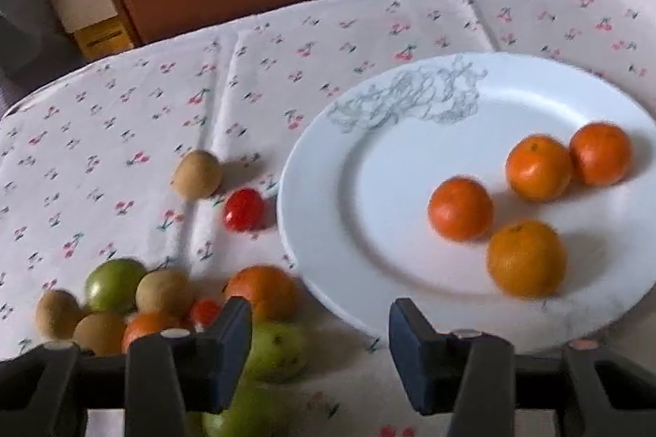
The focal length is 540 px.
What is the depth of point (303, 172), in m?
0.28
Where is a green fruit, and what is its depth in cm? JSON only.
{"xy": [110, 286], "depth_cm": 24.8}
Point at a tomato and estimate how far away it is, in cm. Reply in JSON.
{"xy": [246, 205], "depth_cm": 27.6}
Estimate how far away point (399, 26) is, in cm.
38.5
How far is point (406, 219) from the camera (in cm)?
25.5
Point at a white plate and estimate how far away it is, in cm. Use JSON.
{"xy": [362, 172], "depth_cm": 28.4}
